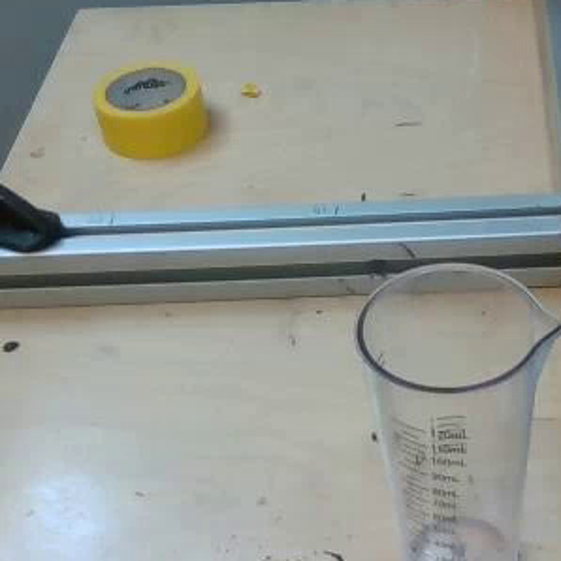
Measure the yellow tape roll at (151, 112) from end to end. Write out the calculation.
Real span ≈ 5.5 cm
Edges: (98, 119), (204, 104)
Span in the image = √((204 − 98)² + (119 − 104)²) = 107 px
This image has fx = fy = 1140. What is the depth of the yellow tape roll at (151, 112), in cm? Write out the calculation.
Depth = focal length × real span / span in the image = 1140 × 5.5 / 107 = 58.6 cm
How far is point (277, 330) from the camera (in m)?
0.502
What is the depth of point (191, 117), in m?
0.597
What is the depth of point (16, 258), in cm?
50.3
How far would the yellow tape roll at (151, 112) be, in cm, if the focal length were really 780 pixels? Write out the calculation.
Depth = focal length × real span / span in the image = 780 × 5.5 / 107 = 40.1 cm
